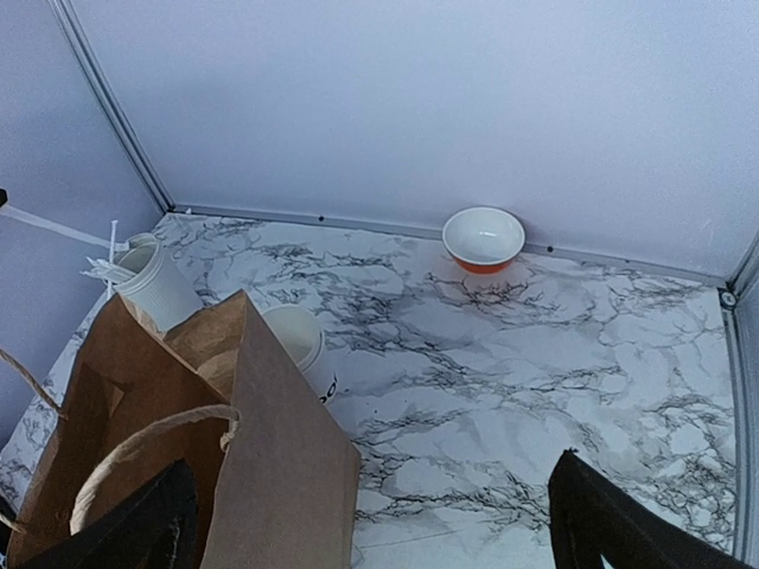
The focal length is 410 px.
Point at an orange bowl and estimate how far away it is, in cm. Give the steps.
Location: (483, 237)
Edges: (442, 240), (524, 240)
Apparent span = 524 - 442 = 82 px
Physical span ~ 11.8 cm
Depth = focal length * physical span / apparent span = 410 * 11.8 / 82 = 59.0 cm
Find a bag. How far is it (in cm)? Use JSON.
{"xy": [275, 498], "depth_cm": 19.9}
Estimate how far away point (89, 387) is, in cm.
21.0
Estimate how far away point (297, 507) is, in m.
0.230
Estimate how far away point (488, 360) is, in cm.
49.6
